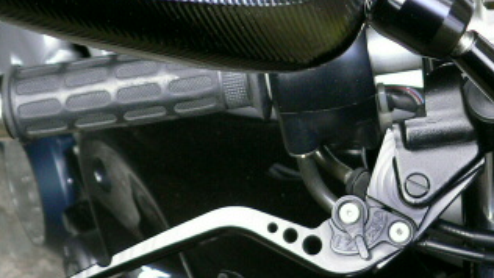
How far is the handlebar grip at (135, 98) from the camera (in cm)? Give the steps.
Opposite edges: (4, 106), (263, 81)
Actual size ≈ 12.9 cm
Size in the image = √((263 - 4)² + (106 - 81)²) = 260 px
Focal length ≈ 1010 px
Distance = focal length × actual size / size in the image = 1010 × 12.9 / 260 = 50.1 cm
